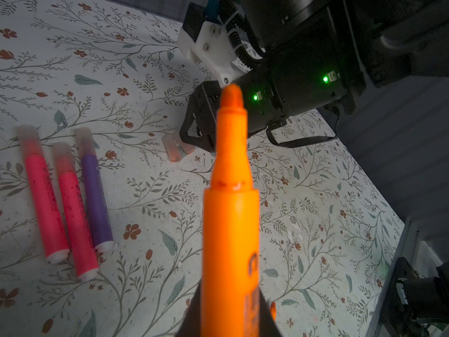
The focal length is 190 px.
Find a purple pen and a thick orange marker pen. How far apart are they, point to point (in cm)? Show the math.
Purple pen: pixel (96, 205), depth ≈ 18.7 cm
Thick orange marker pen: pixel (229, 291), depth ≈ 4.8 cm
Difference across the image ≈ 13.0 cm
Depth difference = 18.7 - 4.8 = 13.9 cm
Total distance = √(difference across the image² + depth difference²) = √(13.0² + 13.9²) = 19.0 cm
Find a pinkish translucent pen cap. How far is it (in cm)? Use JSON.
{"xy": [85, 141], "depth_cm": 21.3}
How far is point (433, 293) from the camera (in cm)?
32.0
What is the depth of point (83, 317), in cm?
15.5
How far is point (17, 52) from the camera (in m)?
0.238
